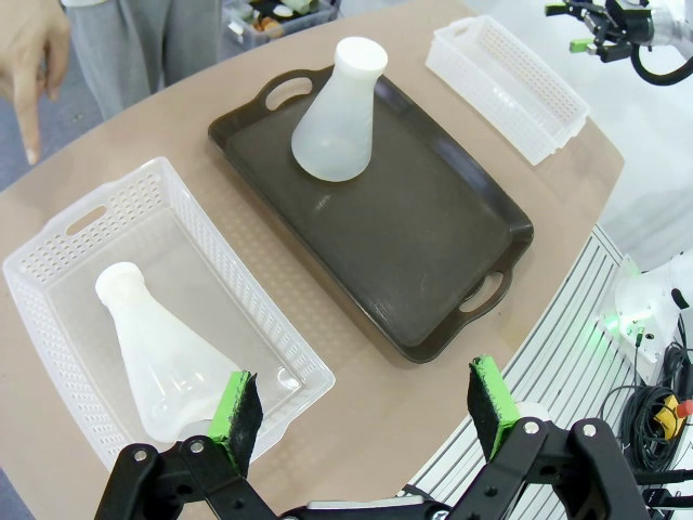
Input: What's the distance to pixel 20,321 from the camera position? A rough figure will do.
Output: 335 mm.
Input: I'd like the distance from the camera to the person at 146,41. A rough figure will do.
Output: 662 mm.
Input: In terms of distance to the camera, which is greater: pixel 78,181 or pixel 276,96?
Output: Pixel 276,96.
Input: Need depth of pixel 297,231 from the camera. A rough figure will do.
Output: 427 mm.
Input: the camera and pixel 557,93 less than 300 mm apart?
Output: Nope.
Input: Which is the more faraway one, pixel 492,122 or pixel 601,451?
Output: Pixel 492,122.
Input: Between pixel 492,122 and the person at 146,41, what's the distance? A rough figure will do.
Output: 712 mm.
